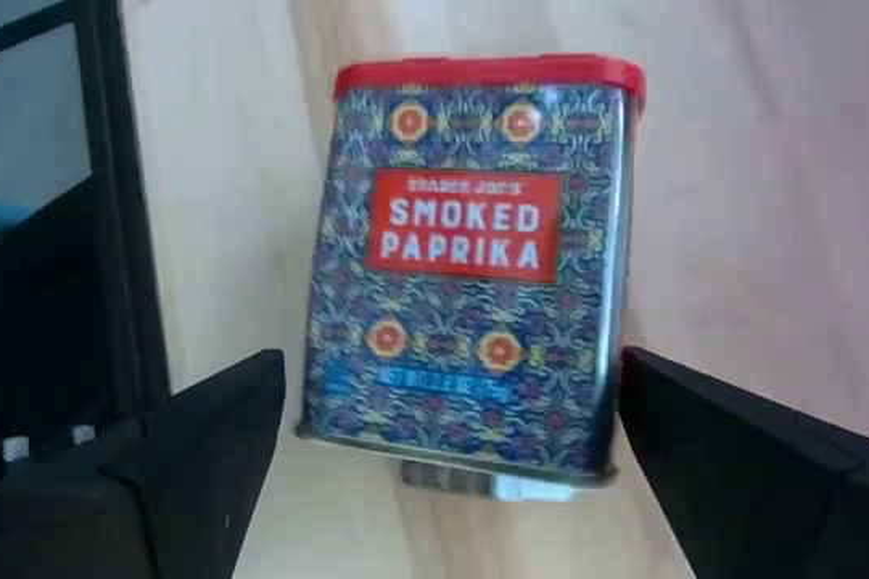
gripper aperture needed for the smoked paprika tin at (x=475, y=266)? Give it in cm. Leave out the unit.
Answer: 6.1
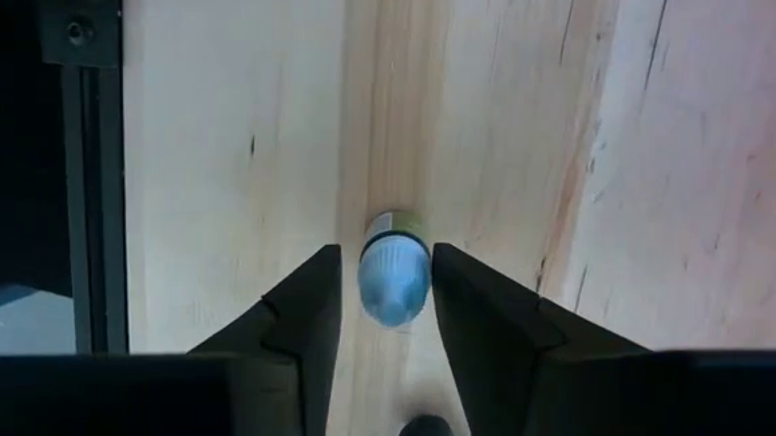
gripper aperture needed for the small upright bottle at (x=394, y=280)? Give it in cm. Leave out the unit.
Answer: 1.7
